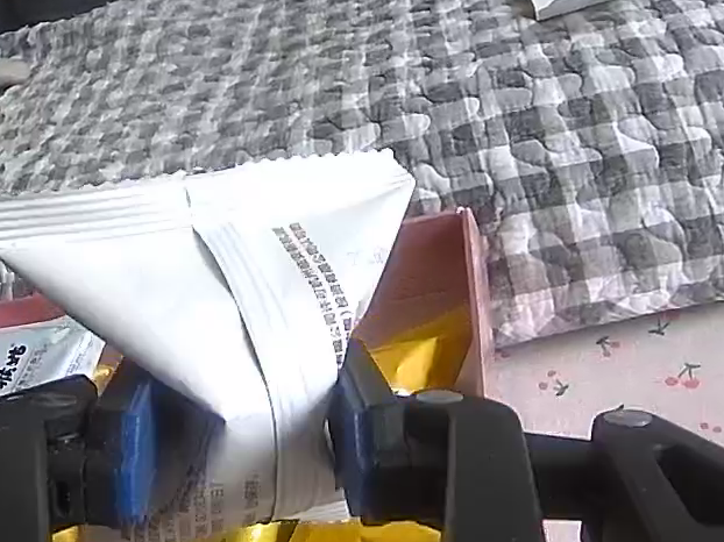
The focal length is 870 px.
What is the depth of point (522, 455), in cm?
8.2
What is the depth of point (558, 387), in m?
0.33
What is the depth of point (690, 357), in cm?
31.3
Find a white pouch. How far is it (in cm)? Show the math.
Location: (235, 282)
Edges: (195, 175), (249, 523)
Apparent size = sqrt((249 - 195)**2 + (523 - 175)**2) = 352 px
Actual size ~ 5.2 cm
Distance = focal length * actual size / apparent size = 870 * 5.2 / 352 = 12.9 cm
